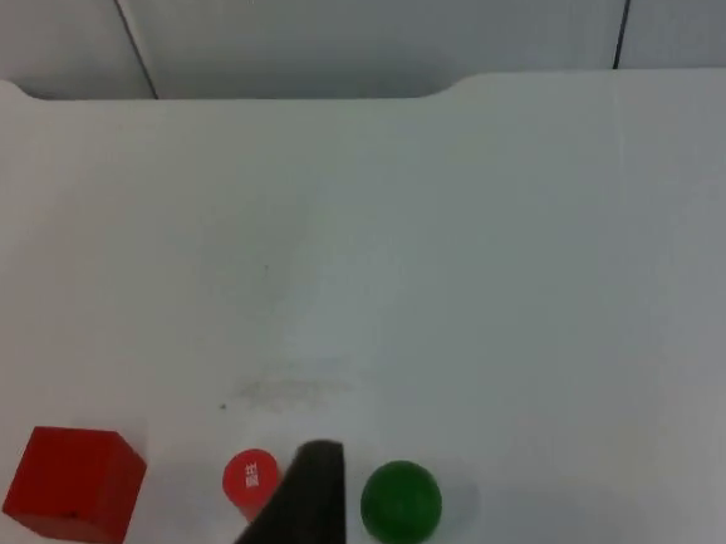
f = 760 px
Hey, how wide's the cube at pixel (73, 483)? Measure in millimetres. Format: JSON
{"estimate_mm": 66}
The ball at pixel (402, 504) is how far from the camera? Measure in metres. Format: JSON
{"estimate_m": 0.394}
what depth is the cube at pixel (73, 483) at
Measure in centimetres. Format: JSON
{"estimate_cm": 40.4}
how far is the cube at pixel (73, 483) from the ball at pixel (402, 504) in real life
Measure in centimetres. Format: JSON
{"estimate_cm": 17.2}
